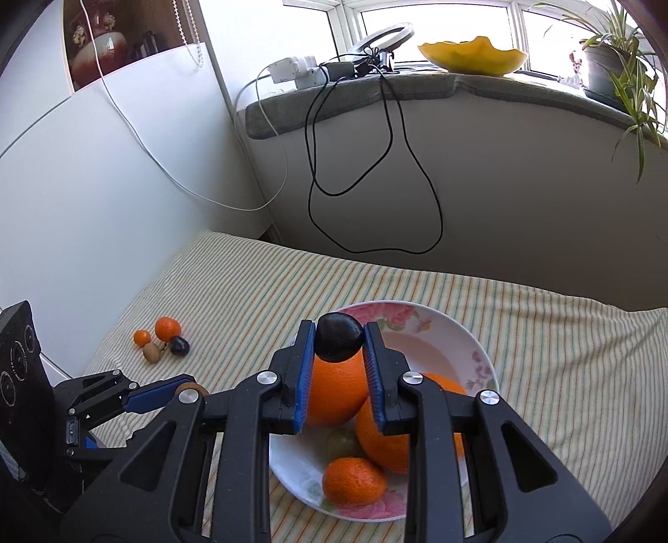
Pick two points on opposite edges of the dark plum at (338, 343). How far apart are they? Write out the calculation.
True size ≈ 2.4 cm
Edge pixels: (335, 363), (344, 313)
Apparent size = √((344 - 335)² + (363 - 313)²) = 51 px
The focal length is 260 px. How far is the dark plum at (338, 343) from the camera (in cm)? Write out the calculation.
Distance = focal length · true size / apparent size = 260 · 2.4 / 51 = 12.2 cm
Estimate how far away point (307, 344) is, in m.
0.099
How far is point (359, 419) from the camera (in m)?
0.132
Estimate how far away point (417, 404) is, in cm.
6.6
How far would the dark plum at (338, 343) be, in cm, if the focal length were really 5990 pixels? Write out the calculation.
Distance = focal length · true size / apparent size = 5990 · 2.4 / 51 = 281.9 cm
